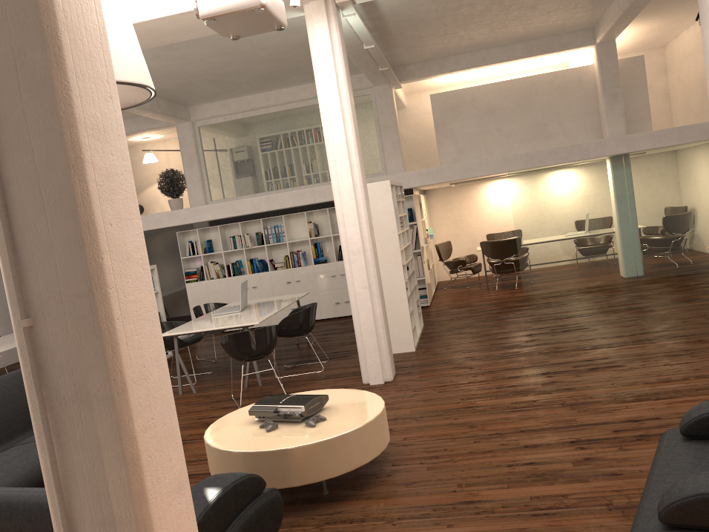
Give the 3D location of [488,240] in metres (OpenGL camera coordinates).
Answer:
(3.60, 0.70, -17.70)

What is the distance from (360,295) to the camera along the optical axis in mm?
8624

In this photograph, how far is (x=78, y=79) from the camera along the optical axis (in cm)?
238

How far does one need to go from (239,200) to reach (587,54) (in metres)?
8.48

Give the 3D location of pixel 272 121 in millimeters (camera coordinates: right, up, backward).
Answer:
(-1903, 3357, -15302)

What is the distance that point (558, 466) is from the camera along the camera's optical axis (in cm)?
532

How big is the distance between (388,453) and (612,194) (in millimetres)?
9500

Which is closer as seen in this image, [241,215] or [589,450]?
[589,450]

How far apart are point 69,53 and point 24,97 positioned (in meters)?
0.22

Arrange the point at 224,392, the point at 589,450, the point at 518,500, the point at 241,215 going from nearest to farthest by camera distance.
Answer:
the point at 518,500
the point at 589,450
the point at 224,392
the point at 241,215

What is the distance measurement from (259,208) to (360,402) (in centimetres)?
909

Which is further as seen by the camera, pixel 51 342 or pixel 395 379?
pixel 395 379

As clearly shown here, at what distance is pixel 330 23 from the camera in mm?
8390

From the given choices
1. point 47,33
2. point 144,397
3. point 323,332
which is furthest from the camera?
point 323,332

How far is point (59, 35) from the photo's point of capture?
90.9 inches

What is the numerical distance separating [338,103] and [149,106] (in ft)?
21.4

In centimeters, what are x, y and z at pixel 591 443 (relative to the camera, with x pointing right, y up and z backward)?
(205, -153, -568)

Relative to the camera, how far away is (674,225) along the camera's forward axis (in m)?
13.4

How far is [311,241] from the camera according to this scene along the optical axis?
1485 centimetres

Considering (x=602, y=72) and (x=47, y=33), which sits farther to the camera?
(x=602, y=72)

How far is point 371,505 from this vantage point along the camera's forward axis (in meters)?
5.14

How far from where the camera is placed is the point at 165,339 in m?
10.4

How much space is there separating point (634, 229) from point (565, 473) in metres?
9.65
